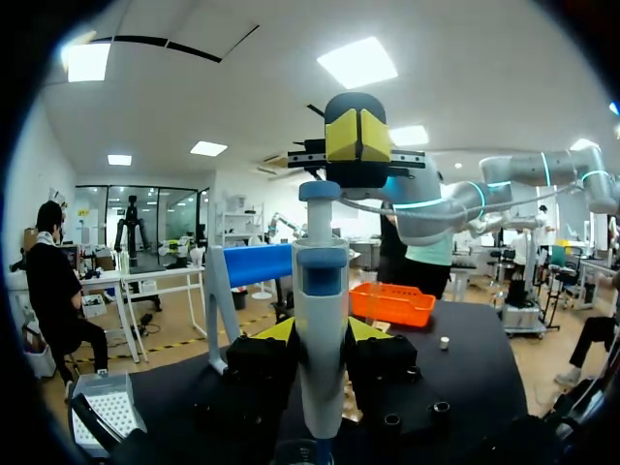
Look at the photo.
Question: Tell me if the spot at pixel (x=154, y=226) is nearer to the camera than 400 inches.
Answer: yes

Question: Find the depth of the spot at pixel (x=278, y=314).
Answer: 1491 millimetres

